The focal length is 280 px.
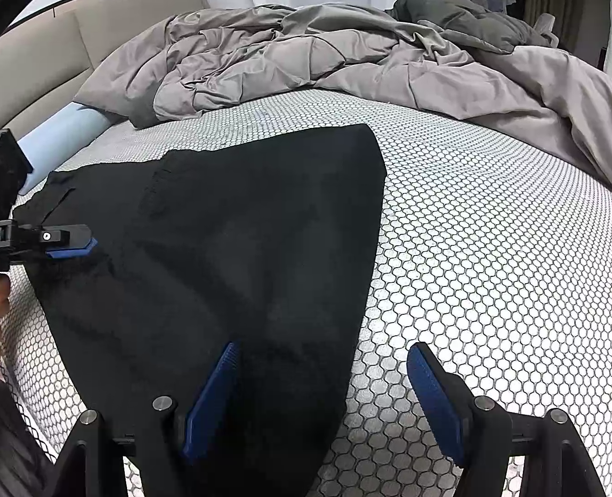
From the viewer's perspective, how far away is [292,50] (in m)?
0.516

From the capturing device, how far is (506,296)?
0.156 metres

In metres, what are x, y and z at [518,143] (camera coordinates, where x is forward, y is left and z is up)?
(0.354, -0.357, 0.191)

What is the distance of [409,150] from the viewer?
1.020 ft

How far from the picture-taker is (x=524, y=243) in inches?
7.61

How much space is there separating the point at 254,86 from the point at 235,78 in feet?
0.166

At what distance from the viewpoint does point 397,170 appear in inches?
10.92

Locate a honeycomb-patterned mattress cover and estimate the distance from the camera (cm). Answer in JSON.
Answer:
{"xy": [516, 258], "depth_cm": 18.1}

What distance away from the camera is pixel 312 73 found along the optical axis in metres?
0.531

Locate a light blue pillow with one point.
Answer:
[63,139]

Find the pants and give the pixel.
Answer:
(242,235)

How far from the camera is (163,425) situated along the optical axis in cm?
5.9

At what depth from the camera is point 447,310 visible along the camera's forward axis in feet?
0.508

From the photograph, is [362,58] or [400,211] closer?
[400,211]

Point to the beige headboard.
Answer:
[36,66]

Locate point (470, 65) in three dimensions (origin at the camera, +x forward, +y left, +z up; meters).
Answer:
(0.398, -0.316, 0.375)

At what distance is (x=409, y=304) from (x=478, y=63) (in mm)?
565

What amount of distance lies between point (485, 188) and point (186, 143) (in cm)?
43.5

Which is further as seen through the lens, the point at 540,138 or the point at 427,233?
the point at 540,138

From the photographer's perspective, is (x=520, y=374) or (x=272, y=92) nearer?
(x=520, y=374)

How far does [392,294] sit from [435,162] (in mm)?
204

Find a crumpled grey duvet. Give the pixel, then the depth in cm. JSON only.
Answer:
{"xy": [356, 52], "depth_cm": 50.5}
